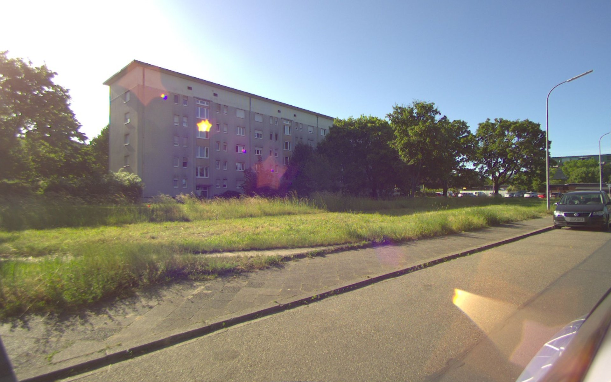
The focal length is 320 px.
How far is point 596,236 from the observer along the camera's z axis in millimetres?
10627

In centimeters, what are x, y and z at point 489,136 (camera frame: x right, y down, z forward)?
(3597, -936, 6034)

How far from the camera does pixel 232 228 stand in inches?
382

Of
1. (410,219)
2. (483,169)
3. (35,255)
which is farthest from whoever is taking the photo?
(483,169)

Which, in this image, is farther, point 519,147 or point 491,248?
point 519,147

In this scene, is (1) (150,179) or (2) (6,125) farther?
(1) (150,179)

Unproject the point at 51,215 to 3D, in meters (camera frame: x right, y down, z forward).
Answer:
(-8.67, 0.95, 10.97)

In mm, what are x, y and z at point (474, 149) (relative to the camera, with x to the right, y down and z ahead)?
(31298, -6576, 57145)

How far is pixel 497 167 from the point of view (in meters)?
52.3

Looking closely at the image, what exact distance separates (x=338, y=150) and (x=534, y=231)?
138ft

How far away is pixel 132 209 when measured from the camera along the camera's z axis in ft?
48.4

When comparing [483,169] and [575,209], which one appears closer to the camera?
[575,209]

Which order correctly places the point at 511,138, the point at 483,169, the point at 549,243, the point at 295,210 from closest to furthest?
the point at 549,243
the point at 295,210
the point at 511,138
the point at 483,169

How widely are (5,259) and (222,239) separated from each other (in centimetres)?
399

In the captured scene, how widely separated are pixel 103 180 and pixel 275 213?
82.4 ft

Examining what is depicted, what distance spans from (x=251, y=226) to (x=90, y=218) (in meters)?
6.04

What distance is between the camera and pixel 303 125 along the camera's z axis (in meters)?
59.4

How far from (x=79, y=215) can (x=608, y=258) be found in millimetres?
15405

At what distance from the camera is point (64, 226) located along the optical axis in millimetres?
10384

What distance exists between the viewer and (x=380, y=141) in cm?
4908

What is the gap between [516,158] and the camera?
5188 cm

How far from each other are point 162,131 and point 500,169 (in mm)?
53355

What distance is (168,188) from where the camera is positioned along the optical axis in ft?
133
